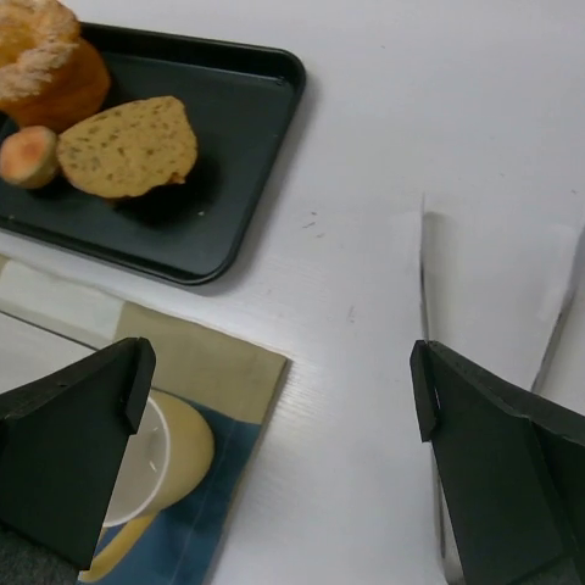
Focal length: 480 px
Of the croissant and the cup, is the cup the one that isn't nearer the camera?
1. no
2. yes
1
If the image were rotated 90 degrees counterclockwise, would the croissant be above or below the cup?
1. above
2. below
2
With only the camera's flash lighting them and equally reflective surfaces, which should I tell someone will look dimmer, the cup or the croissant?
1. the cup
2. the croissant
2
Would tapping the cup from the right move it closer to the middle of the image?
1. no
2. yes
1
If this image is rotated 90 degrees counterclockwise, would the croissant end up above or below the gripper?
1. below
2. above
1
